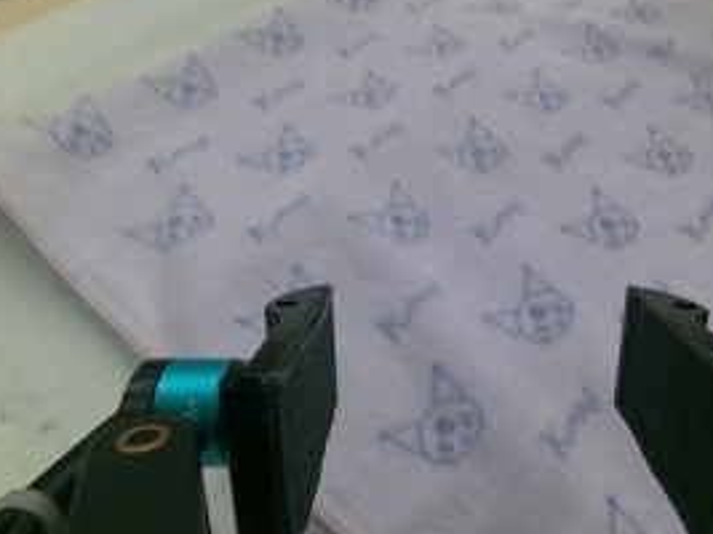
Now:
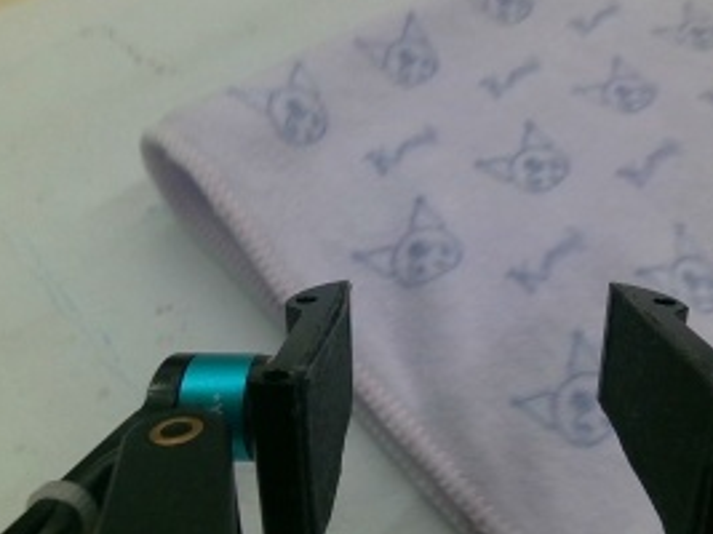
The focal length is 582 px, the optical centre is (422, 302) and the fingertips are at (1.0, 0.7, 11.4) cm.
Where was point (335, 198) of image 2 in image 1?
[111, 193]
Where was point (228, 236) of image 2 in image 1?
[15, 226]
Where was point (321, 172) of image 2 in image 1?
[102, 175]
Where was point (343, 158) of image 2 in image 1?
[124, 165]
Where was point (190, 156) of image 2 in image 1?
out of view
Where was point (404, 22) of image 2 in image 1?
[188, 63]
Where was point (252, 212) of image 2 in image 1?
[30, 204]
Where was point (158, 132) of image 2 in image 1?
out of view
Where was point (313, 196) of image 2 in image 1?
[92, 192]
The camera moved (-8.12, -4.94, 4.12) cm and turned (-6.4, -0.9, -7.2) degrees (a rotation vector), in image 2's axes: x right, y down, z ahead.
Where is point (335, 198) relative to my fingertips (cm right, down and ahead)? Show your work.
Same point in image 1: (111, 193)
Lens distortion: small
Without the rotation = (111, 193) rotated by (6.4, 0.9, 7.2) degrees = (134, 86)
Shift in x = 134 − 335 = -201 px
Pixels from centre = 134 − 422 = -288 px
Depth = (focal length × move right − pixels from centre × move ahead) ÷ shift = (582 × (-8.12) − (-288) × 4.12) ÷ (-201) = (-4725.84 − (-1186.56)) ÷ (-201) = -3539.28 ÷ (-201) = 17.6 cm
Right of the camera = (x − centre x) × depth ÷ focal length = (335 − 422) × 17.6 ÷ 582 = -2.6 cm
Down from the camera = (y − centre y) × depth ÷ focal length = (198 − 302) × 17.6 ÷ 582 = -3.1 cm
Offset = (right, down, depth) − fingertips = (-2.6, -3.1, 17.6) − (1.0, 0.7, 11.4) = (-3.6, -3.8, 6.2) cm
Between the fingers? no
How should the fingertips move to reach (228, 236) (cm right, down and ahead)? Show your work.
Same point in image 1: (15, 226)
Lens distortion: small
Without the rotation = (15, 226) rotated by (6.4, 0.9, 7.2) degrees = (35, 109)
Shift in x = 35 − 228 = -193 px
Pixels from centre = 35 − 422 = -387 px
Depth = (focal length × move right − pixels from centre × move ahead) ÷ shift = (582 × (-8.12) − (-387) × 4.12) ÷ (-193) = (-4725.84 − (-1594.44)) ÷ (-193) = -3131.4 ÷ (-193) = 16.2 cm
Right of the camera = (x − centre x) × depth ÷ focal length = (228 − 422) × 16.2 ÷ 582 = -5.4 cm
Down from the camera = (y − centre y) × depth ÷ focal length = (236 − 302) × 16.2 ÷ 582 = -1.8 cm
Offset = (right, down, depth) − fingertips = (-5.4, -1.8, 16.2) − (1.0, 0.7, 11.4) = (-6.4, -2.5, 4.8) cm
Between the fingers? no
